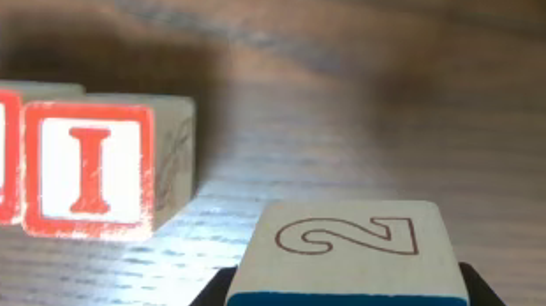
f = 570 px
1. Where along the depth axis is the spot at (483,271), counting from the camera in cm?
15.0 centimeters.
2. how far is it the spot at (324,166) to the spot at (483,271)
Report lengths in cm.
5.1 centimeters.
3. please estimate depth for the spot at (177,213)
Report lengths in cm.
14.8 centimeters.
